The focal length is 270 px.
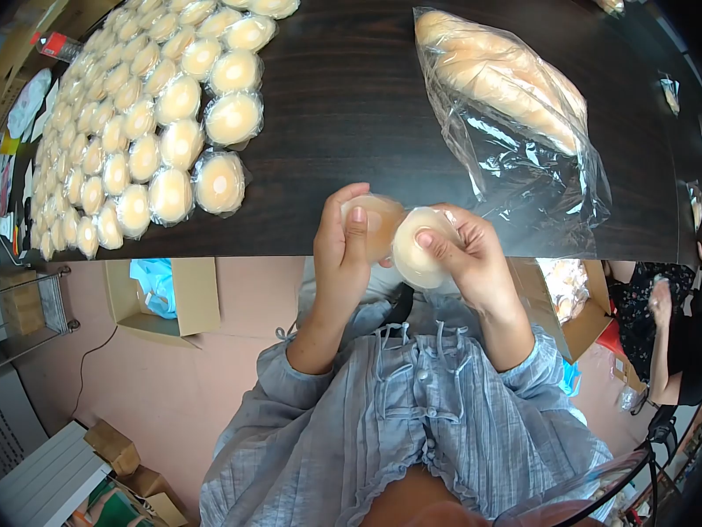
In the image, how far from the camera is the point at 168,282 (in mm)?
1059

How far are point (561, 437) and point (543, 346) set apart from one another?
118mm

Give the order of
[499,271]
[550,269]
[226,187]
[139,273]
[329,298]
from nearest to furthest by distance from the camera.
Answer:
[499,271] < [329,298] < [226,187] < [550,269] < [139,273]

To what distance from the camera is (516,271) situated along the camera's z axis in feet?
2.45

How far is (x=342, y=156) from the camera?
29.3cm

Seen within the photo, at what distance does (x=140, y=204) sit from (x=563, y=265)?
3.696ft

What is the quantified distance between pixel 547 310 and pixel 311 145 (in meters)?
0.82

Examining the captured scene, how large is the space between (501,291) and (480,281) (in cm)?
2.6

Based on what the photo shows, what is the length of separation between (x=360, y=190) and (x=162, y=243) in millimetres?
283

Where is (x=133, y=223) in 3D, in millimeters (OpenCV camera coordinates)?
(-308, -59, 289)

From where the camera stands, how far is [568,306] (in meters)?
0.73

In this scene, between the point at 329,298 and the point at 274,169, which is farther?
the point at 274,169

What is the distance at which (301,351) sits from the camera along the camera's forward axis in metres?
0.28

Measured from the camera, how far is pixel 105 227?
0.29 m

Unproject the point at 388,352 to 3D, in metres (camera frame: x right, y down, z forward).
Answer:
(0.043, 0.100, 0.293)

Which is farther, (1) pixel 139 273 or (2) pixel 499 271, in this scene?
(1) pixel 139 273

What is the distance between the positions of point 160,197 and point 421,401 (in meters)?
0.39

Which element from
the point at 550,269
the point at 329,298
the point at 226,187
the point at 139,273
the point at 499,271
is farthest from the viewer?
the point at 139,273

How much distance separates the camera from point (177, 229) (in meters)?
0.31

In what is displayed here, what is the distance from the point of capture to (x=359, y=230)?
0.24 meters

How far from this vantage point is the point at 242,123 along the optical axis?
26.6 centimetres

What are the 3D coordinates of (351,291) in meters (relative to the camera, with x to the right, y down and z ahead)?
(0.001, 0.026, 0.244)
